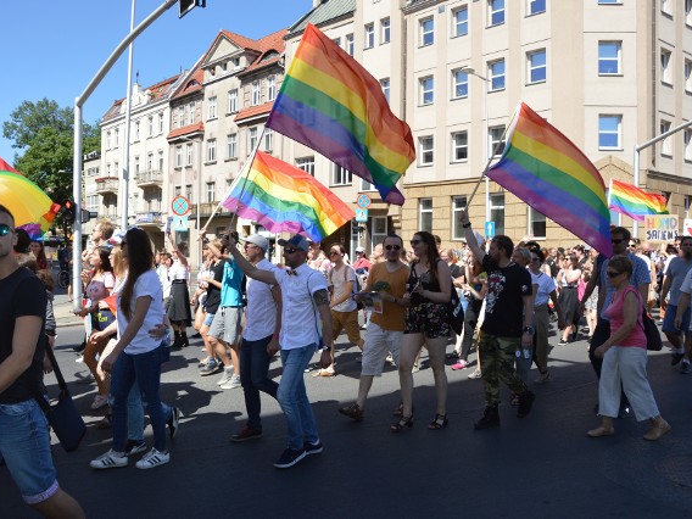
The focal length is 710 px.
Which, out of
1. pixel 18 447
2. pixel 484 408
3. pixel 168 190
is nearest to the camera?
pixel 18 447

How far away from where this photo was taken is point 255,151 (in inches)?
272

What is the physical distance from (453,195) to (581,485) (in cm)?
2920

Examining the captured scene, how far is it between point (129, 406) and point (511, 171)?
4380 millimetres

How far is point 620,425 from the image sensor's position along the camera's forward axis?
6739 millimetres

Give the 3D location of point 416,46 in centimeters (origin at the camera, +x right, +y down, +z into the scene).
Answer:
(349, -1062, 3549)

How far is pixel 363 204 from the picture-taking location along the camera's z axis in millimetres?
22751

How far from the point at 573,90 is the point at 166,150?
118ft

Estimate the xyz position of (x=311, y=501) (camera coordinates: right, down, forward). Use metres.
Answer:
(-0.23, 1.58, 4.62)

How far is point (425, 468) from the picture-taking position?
5334 mm

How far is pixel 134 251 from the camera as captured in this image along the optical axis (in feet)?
17.3

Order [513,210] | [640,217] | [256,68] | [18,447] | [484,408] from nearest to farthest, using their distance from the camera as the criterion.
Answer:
[18,447]
[484,408]
[640,217]
[513,210]
[256,68]

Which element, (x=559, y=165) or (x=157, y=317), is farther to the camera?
(x=559, y=165)

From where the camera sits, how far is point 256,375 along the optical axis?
5.90 meters

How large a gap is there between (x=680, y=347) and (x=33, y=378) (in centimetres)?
873

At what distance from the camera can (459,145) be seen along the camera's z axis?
111 ft

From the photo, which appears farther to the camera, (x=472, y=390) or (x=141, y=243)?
(x=472, y=390)

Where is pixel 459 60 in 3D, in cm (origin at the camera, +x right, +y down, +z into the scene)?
(536, -938, 3352)

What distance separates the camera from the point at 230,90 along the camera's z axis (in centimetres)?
4900

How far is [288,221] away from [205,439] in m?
5.16

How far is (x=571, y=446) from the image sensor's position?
598 centimetres

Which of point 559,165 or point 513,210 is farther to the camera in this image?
point 513,210

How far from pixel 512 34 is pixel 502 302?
27.5 metres
